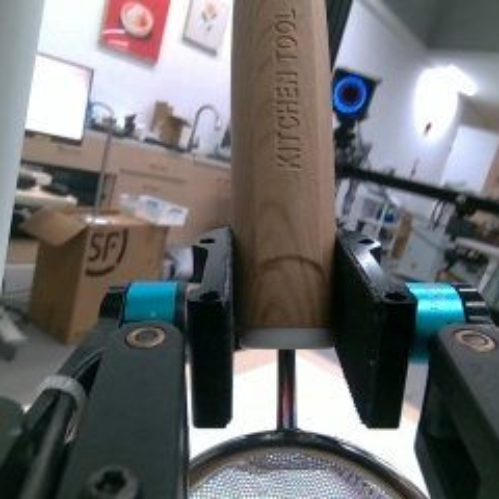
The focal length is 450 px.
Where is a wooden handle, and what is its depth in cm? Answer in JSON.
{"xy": [283, 144], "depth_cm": 9.1}
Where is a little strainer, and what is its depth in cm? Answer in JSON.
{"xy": [283, 462], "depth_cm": 8.7}
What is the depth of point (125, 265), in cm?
206.2
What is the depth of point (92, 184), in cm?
280.4
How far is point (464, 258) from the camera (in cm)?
532.1
